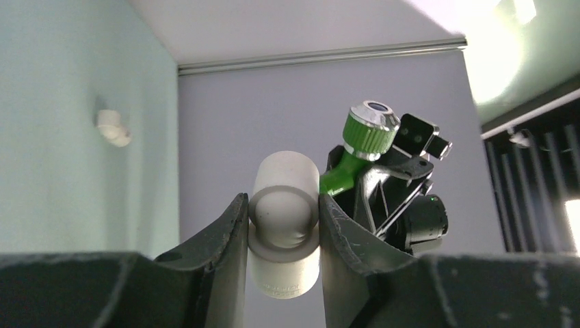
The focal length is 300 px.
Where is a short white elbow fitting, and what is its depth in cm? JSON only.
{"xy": [282, 237], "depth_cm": 12.5}
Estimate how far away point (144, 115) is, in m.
0.676
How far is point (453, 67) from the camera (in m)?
0.961
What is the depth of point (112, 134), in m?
0.512
